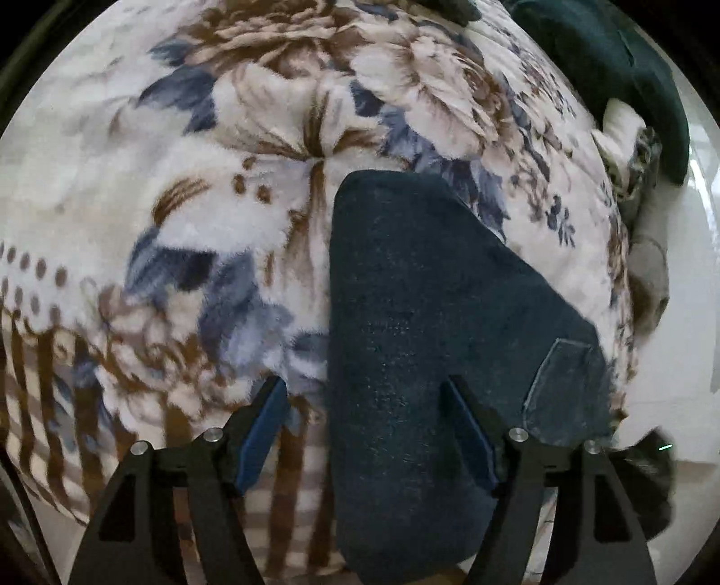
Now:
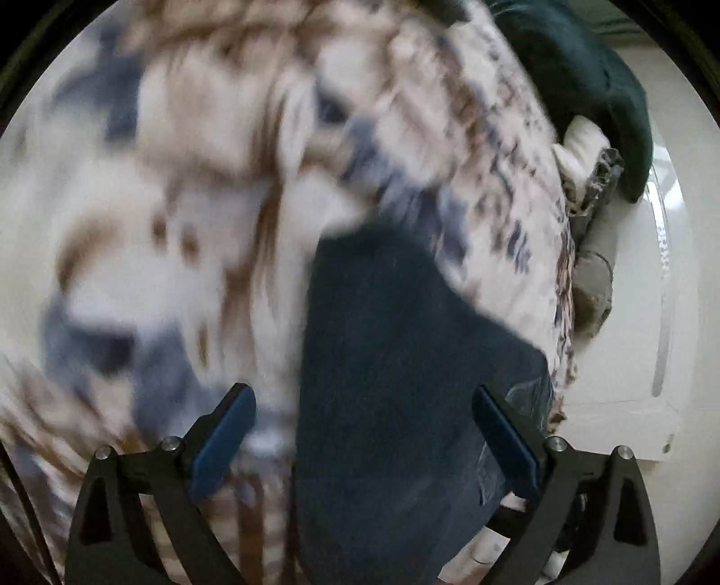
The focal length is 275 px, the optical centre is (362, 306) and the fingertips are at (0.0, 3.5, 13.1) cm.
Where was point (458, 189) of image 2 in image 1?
[490, 162]
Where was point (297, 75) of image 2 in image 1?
[335, 78]
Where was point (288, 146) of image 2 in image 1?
[333, 131]
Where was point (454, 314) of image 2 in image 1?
[488, 269]
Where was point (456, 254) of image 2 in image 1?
[493, 217]
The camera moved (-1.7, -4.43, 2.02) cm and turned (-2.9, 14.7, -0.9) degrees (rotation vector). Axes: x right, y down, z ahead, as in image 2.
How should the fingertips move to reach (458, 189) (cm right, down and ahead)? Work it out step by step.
Match in image 1: (490, 162)
Lens distortion: too large to triangulate
Depth ≈ 20.7 cm
Right of the camera ≈ 8.0 cm
Down from the camera ≈ -9.8 cm
From the fingertips = (right, down, depth) - fingertips = (8.0, -9.8, 20.7) - (0.0, 3.5, 13.1) = (8.0, -13.3, 7.6) cm
Between the fingers? no
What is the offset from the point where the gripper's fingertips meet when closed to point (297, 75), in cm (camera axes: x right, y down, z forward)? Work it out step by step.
Match in image 1: (335, 78)
Lens distortion: too large to triangulate
Depth ≈ 11.4 cm
Right of the camera ≈ -3.8 cm
Down from the camera ≈ -13.4 cm
From the fingertips = (right, down, depth) - fingertips = (-3.8, -13.4, 11.4) - (0.0, 3.5, 13.1) = (-3.8, -16.9, -1.7) cm
Between the fingers? no
